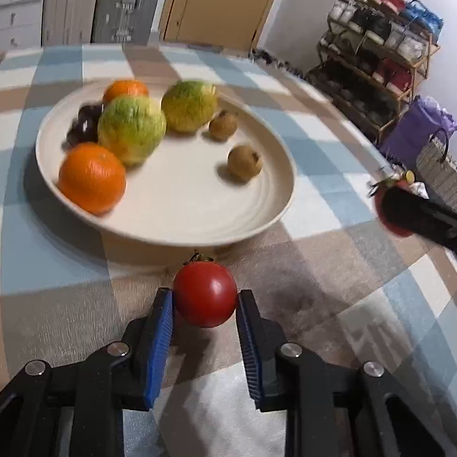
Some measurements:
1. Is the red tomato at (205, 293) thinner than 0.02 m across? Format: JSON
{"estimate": false}
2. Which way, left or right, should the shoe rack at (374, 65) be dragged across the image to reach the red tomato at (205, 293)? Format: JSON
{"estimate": "left"}
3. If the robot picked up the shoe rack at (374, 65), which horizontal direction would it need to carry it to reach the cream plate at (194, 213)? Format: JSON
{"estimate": "left"}
